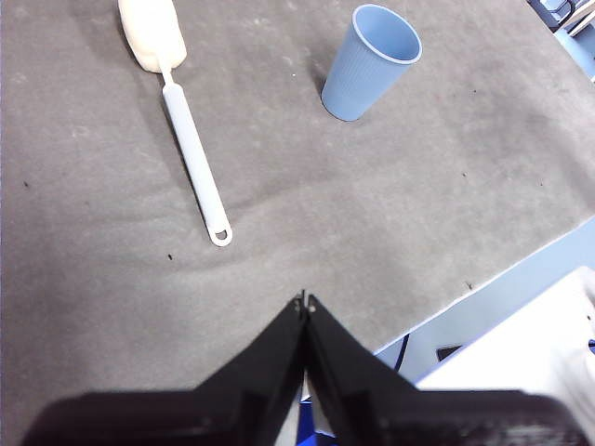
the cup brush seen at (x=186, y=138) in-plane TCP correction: 10.9 centimeters to the left and 0.8 centimeters up
